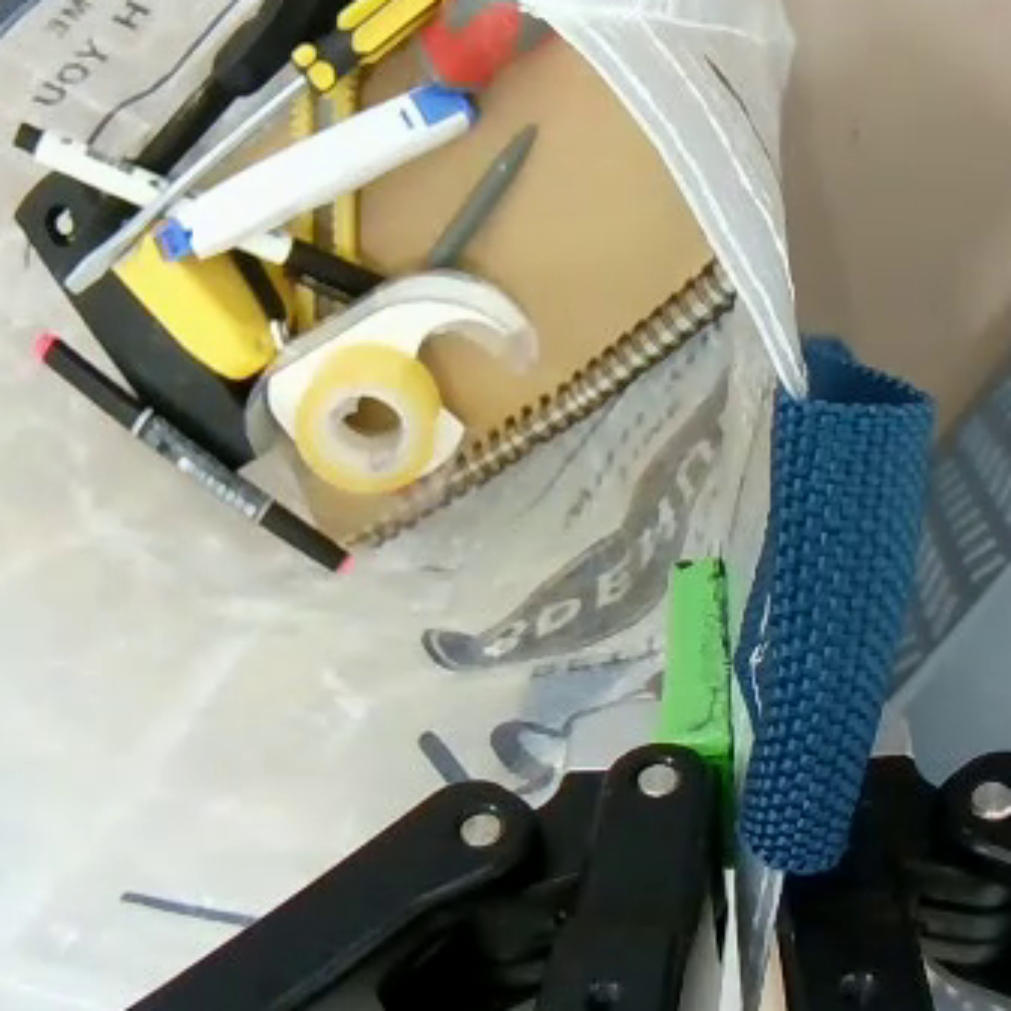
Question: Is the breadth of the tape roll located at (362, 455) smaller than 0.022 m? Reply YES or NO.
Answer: NO

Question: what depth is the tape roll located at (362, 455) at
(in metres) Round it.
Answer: The camera is separated from the tape roll located at (362, 455) by 0.26 m.

